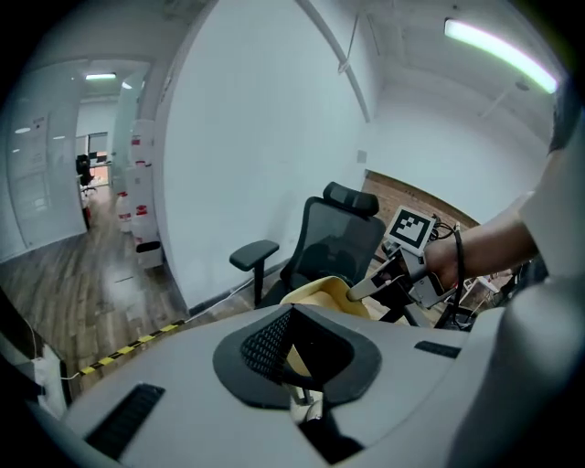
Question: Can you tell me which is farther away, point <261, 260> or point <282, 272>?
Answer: That's point <282, 272>.

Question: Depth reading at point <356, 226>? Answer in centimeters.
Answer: Approximately 80.2 cm.

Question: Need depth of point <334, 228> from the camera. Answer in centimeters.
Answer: Its depth is about 82.1 cm.

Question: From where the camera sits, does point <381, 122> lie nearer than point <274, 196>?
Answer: nope

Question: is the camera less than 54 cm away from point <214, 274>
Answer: nope

